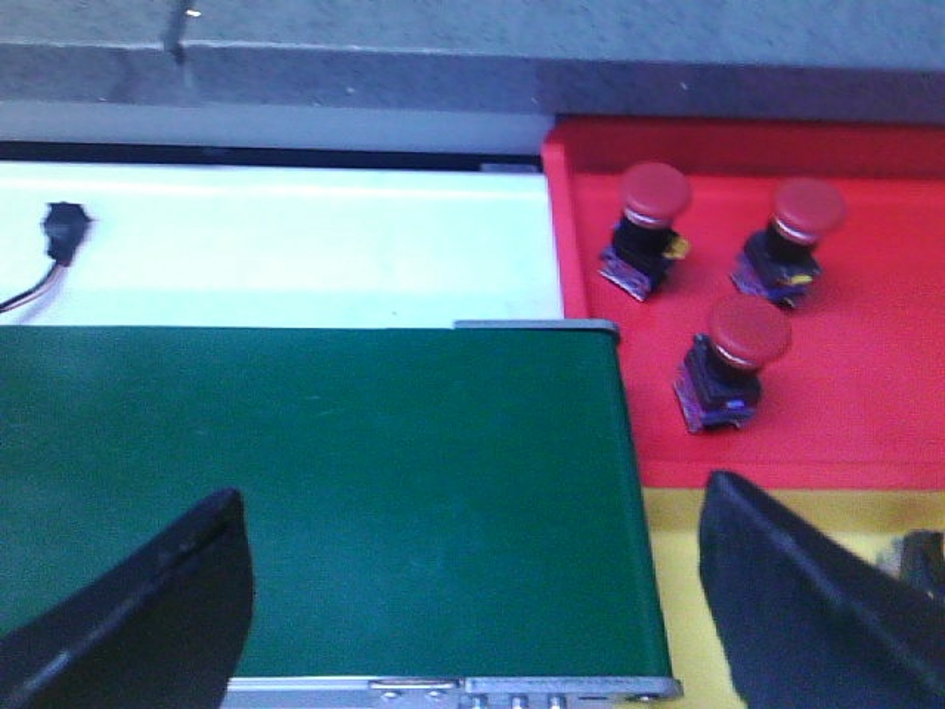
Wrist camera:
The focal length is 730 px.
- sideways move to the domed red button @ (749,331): Right: 4.9 inches.
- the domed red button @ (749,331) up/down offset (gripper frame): Down: 1.7 inches.
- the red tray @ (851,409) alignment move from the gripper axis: Right: 8.0 inches, then down: 4.2 inches.
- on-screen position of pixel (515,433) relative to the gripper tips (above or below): Above.
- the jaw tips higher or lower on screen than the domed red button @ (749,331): Lower.
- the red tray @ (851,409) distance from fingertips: 13.8 inches.
